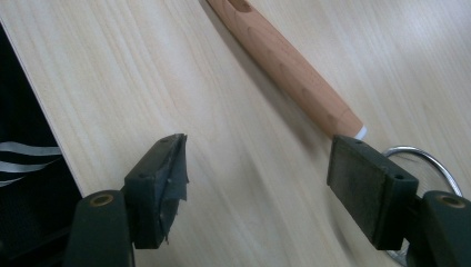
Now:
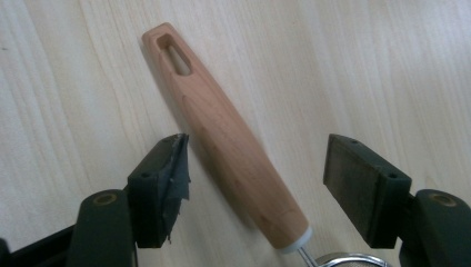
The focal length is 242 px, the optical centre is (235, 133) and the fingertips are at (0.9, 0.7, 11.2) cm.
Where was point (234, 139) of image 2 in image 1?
[295, 56]
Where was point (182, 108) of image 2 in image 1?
[246, 39]
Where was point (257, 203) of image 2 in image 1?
[323, 105]
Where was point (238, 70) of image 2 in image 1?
[272, 16]
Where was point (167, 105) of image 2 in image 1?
[226, 45]
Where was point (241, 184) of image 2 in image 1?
[308, 90]
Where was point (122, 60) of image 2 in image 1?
[186, 9]
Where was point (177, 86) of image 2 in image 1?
[242, 20]
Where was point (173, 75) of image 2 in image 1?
[237, 12]
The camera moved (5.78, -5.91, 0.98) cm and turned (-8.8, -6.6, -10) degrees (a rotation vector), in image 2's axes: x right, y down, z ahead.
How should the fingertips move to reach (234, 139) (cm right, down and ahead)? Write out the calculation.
In image 1: (295, 56)
Lens distortion: small
Without the rotation = (295, 56) rotated by (8.8, 6.6, 10) degrees = (348, 24)
Shift in y = 24 − 139 = -115 px
Pixels from centre = 24 − 133 = -109 px
Depth = (focal length × move down − pixels from centre × move ahead) ÷ shift = (242 × (-5.91) − (-109) × 0.98) ÷ (-115) = (-1430.22 − (-106.82)) ÷ (-115) = -1323.4 ÷ (-115) = 11.5 cm
Right of the camera = (x − centre x) × depth ÷ focal length = (234 − 235) × 11.5 ÷ 242 = 0.0 cm
Down from the camera = (y − centre y) × depth ÷ focal length = (139 − 133) × 11.5 ÷ 242 = 0.3 cm
From the fingertips = (right, down, depth) − fingertips = (0.0, 0.3, 11.5) − (0.9, 0.7, 11.2) = (-0.9, -0.4, 0.3) cm
Between the fingers? yes
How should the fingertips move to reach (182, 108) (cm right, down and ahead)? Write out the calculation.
In image 1: (246, 39)
Lens distortion: small
Without the rotation = (246, 39) rotated by (8.8, 6.6, 10) degrees = (297, -2)
Shift in x = 297 − 182 = 115 px
Pixels from centre = 297 − 235 = 62 px
Depth = (focal length × move right − pixels from centre × move ahead) ÷ shift = (242 × 5.78 − 62 × 0.98) ÷ 115 = (1398.76 − 60.76) ÷ 115 = 1338 ÷ 115 = 11.6 cm
Right of the camera = (x − centre x) × depth ÷ focal length = (182 − 235) × 11.6 ÷ 242 = -2.5 cm
Down from the camera = (y − centre y) × depth ÷ focal length = (108 − 133) × 11.6 ÷ 242 = -1.2 cm
From the fingertips = (right, down, depth) − fingertips = (-2.5, -1.2, 11.6) − (0.9, 0.7, 11.2) = (-3.4, -1.9, 0.4) cm
Between the fingers? maybe
